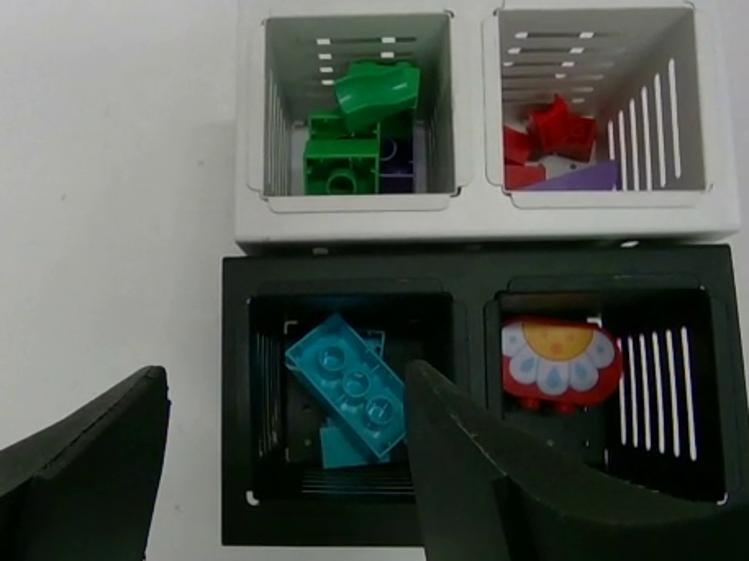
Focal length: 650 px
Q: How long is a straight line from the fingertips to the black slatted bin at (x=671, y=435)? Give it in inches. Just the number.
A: 7.5
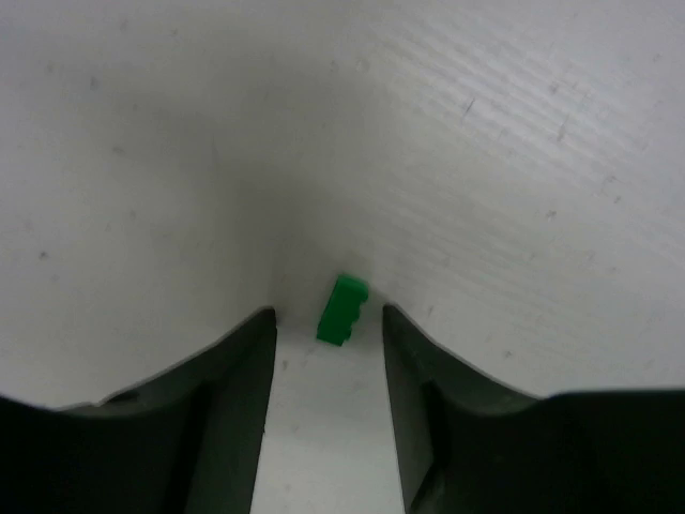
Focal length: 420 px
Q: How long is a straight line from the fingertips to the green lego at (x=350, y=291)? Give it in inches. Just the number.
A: 0.5
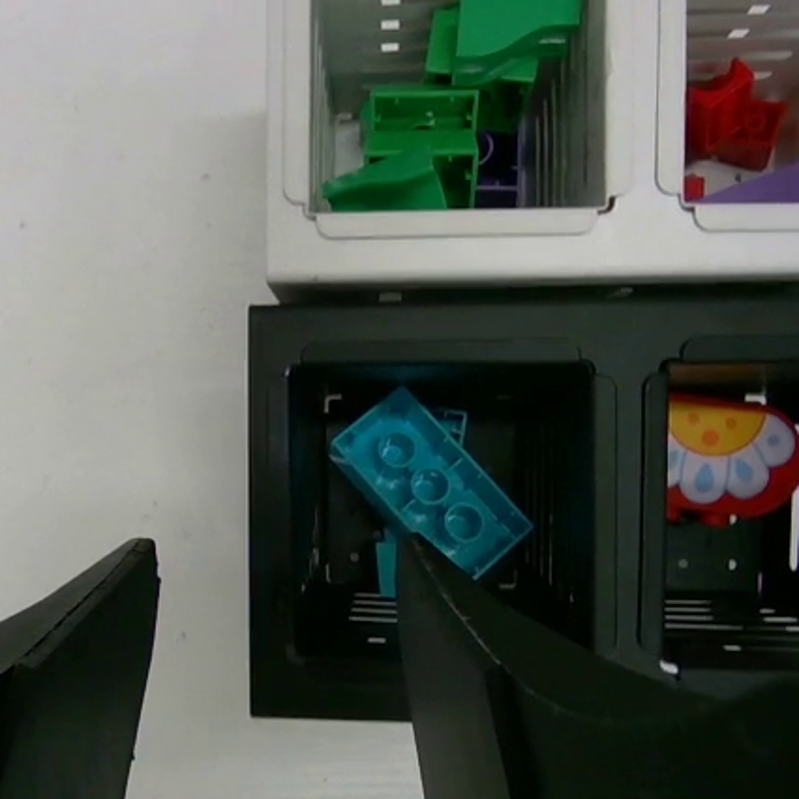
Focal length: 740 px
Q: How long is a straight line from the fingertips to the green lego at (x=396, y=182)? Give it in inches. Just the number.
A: 4.1
